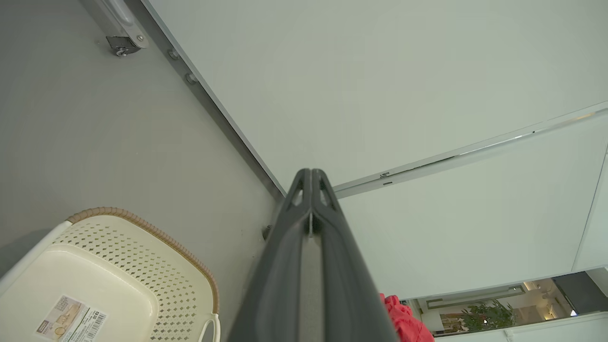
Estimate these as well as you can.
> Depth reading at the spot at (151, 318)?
45cm
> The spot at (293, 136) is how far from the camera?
81cm
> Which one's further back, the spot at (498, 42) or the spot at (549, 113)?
the spot at (549, 113)
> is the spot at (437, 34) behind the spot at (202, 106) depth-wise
no
